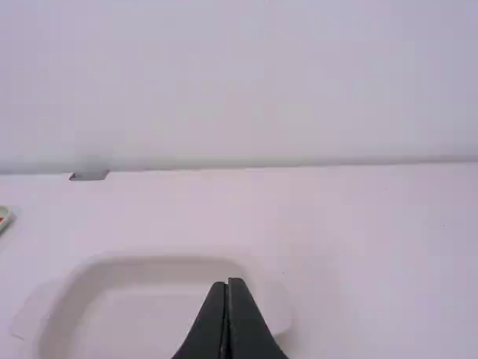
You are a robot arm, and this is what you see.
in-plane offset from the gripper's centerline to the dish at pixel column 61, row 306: left by 15.4 cm, then down by 15.2 cm
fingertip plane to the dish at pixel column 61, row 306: 13.3 cm
